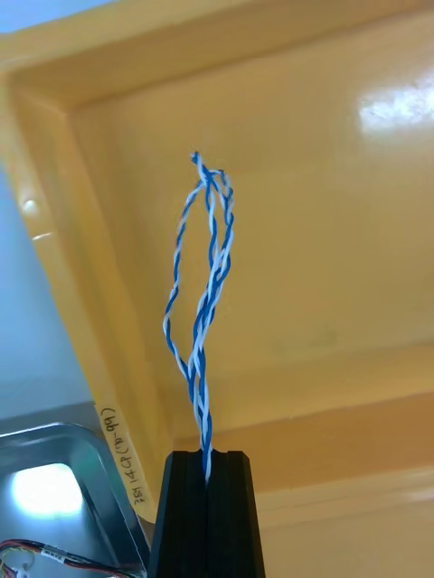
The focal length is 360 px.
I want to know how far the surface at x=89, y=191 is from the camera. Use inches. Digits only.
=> 9.8
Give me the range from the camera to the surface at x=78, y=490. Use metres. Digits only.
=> 0.325
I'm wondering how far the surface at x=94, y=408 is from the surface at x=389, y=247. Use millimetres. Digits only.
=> 266
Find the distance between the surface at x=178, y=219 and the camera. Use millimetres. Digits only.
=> 255
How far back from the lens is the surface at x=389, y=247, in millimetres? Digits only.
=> 255
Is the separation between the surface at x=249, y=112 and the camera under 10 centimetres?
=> no
